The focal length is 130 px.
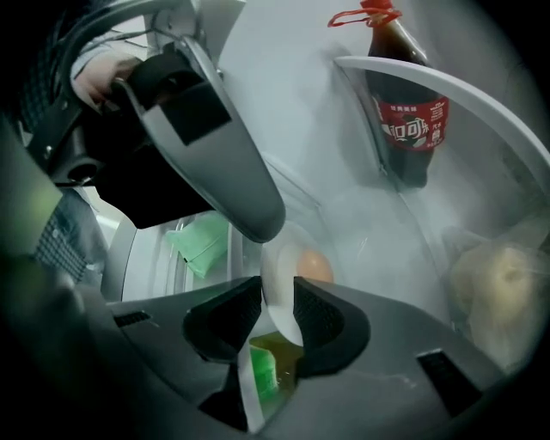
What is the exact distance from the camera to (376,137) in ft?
0.61

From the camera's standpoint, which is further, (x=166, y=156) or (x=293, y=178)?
(x=293, y=178)

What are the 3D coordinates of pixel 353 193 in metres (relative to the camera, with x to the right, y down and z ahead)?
(0.211, -0.065, 0.318)

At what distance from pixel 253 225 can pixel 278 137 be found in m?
0.19

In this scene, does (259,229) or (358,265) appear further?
(358,265)

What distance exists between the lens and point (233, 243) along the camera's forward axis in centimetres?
12.2

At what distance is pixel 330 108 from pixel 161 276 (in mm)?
502

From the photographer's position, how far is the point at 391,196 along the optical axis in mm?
245

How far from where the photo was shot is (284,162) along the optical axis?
0.24 meters

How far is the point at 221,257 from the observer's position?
10.16 inches

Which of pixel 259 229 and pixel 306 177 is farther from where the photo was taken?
pixel 306 177

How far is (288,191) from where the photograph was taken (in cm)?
31.5

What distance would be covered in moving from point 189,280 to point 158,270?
6.14 inches

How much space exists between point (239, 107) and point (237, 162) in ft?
0.56

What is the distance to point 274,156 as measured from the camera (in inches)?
8.94

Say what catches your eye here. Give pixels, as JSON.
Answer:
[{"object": "egg", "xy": [314, 266]}]

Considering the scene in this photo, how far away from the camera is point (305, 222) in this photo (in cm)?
40.8

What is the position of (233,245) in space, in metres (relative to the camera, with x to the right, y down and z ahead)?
(-0.041, 0.027, 0.121)
